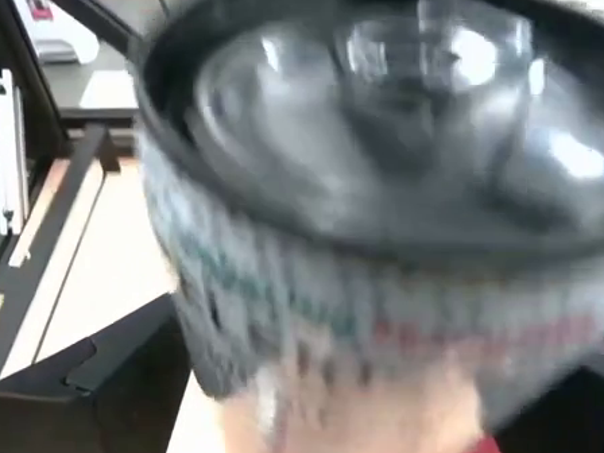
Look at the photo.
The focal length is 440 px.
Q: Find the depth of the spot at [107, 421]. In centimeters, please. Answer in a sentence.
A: The camera sees the spot at [107, 421] at a depth of 6.2 centimetres.
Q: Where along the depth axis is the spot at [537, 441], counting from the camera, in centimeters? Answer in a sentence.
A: The distance from the camera to the spot at [537, 441] is 7.6 centimetres.
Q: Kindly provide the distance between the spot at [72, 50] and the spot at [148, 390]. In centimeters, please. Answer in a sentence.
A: The real-world distance between the spot at [72, 50] and the spot at [148, 390] is approximately 240.9 centimetres.
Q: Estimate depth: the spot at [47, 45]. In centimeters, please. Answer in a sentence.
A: The range from the camera to the spot at [47, 45] is 198.6 centimetres.
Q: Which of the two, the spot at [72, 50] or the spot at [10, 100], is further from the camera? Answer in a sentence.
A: Between the spot at [72, 50] and the spot at [10, 100], the one lying at greater depth is the spot at [72, 50].
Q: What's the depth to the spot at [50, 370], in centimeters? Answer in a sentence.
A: The camera sees the spot at [50, 370] at a depth of 6.2 centimetres.
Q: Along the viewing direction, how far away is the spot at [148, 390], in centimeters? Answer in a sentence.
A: The spot at [148, 390] appears at a camera distance of 7.6 centimetres.
